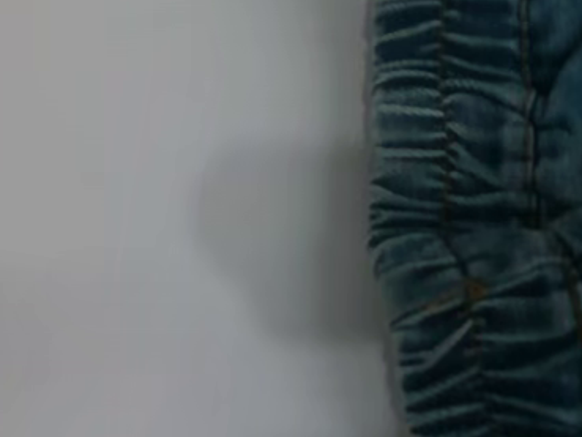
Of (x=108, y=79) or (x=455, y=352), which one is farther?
(x=108, y=79)

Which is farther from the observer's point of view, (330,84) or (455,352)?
(330,84)

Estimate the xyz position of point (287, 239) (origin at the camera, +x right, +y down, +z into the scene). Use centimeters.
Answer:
(-0.1, 0.5, 25.3)

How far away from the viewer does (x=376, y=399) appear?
238 millimetres

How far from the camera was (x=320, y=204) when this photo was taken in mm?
256

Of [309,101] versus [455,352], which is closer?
[455,352]

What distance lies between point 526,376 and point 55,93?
14.6 centimetres

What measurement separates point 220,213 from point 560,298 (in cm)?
9.0

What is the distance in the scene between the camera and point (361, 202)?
0.842ft

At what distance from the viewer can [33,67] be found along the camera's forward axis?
0.271 m

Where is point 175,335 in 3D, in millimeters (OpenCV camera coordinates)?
(-29, 30, 243)

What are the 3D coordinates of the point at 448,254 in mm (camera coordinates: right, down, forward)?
(39, 9, 235)

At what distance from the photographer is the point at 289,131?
26.4 centimetres

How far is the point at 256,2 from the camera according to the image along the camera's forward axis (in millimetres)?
278

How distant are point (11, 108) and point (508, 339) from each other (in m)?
0.147

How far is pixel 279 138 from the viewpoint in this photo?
0.263 meters

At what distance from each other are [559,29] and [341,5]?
6.1cm

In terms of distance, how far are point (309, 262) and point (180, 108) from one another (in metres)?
0.057

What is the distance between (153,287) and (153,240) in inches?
0.51

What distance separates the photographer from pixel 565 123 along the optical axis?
25.4cm

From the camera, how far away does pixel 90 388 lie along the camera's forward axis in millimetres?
238
